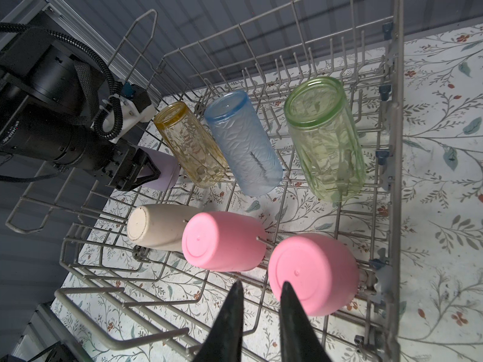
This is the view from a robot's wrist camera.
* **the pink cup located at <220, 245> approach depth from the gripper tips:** 4.3 inches.
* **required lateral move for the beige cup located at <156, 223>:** Left.
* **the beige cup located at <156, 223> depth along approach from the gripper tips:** 6.8 inches.
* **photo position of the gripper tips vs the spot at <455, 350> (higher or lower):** Higher.
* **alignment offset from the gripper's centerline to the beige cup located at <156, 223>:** Left by 6.2 inches / down by 3.9 inches.
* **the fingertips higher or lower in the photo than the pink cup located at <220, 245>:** Lower.
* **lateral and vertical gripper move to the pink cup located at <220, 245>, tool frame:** Left by 1.9 inches / down by 3.0 inches.
